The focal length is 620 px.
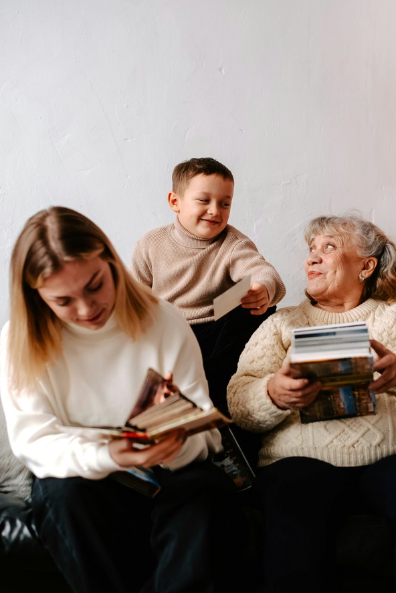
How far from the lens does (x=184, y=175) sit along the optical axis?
86.3 inches

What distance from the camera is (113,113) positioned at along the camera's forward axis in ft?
8.52

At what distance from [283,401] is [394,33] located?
174 centimetres

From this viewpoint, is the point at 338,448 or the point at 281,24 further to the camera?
the point at 281,24

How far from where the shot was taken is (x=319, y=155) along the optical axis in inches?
102

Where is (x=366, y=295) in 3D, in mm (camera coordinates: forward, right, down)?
(1945, 526, -3)

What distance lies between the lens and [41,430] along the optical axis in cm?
146

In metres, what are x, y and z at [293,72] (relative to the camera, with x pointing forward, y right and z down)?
(2.54, 0.39, -0.92)

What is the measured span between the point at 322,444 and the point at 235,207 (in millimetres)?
1252

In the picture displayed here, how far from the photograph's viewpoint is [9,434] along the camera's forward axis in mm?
1501

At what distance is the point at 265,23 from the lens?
2520 millimetres

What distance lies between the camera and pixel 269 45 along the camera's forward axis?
253 cm

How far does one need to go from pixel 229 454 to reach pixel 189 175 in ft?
3.18

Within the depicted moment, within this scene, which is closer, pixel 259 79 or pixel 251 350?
pixel 251 350

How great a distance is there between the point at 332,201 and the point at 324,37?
2.18 ft

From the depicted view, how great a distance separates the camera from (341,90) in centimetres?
255

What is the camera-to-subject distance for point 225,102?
257cm

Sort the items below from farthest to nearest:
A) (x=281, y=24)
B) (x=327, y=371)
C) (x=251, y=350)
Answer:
(x=281, y=24), (x=251, y=350), (x=327, y=371)

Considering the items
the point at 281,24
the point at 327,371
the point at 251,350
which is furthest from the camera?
the point at 281,24

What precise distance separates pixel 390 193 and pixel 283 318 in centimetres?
106

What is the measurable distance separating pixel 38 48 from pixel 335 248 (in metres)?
1.55

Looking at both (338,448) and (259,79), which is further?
(259,79)

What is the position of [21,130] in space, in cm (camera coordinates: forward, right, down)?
(263, -74, -70)
